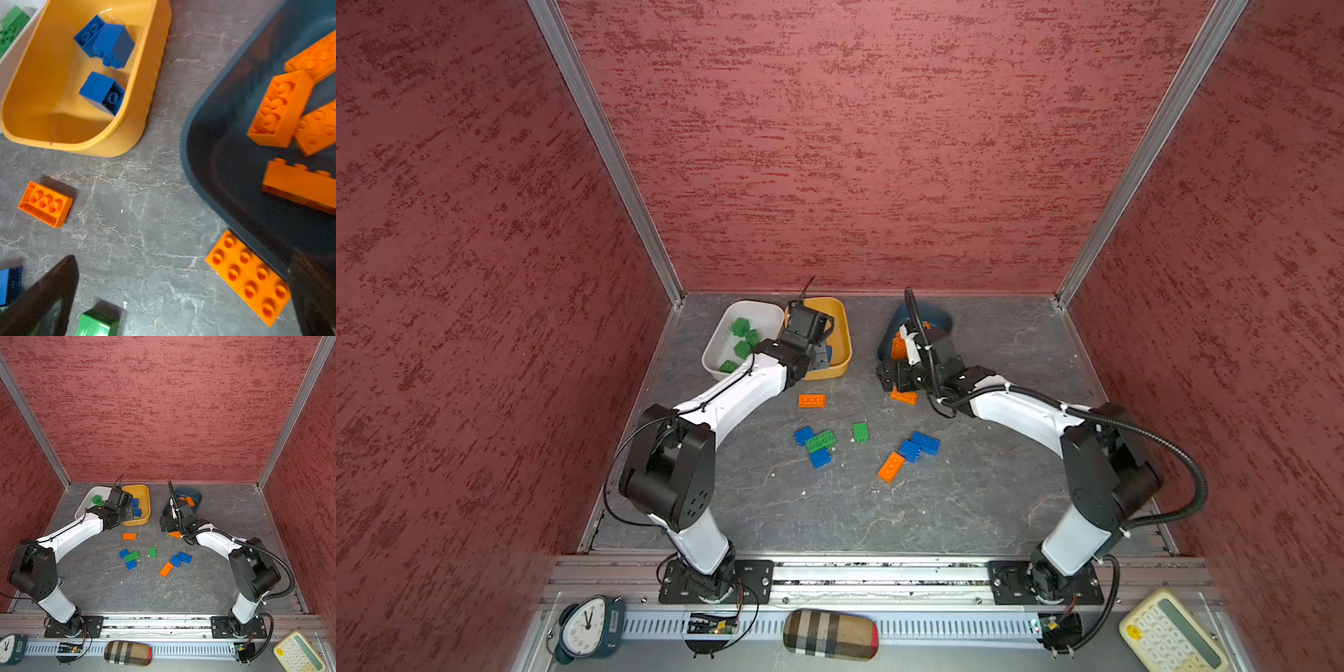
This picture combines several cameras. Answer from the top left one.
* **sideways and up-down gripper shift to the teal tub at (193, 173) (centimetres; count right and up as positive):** [1.1, 0.0]
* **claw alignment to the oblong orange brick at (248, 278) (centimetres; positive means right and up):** [5.7, -8.1]
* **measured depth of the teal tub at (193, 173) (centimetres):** 15.7
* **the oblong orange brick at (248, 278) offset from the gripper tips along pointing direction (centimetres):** 4.9
